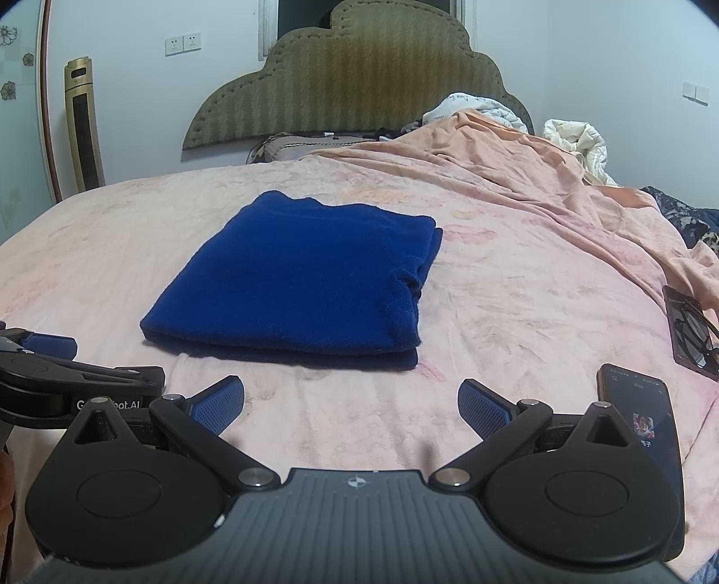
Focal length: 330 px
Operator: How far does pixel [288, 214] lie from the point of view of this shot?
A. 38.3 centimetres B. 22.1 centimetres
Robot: A.
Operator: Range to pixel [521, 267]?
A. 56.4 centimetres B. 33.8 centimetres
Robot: B.
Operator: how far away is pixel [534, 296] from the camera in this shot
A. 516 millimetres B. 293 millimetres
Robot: B.
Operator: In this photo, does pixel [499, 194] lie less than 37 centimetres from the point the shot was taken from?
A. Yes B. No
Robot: B.
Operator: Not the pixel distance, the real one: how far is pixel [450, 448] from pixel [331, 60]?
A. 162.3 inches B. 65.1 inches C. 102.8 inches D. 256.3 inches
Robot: B.
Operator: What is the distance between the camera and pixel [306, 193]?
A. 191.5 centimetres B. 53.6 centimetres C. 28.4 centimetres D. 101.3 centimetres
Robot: B.
